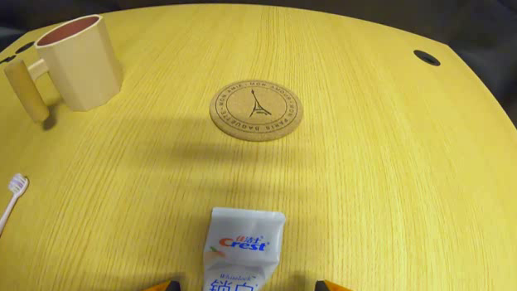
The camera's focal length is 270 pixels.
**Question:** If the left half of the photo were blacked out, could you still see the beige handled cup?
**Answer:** no

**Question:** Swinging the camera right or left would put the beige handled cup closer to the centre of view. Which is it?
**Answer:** left

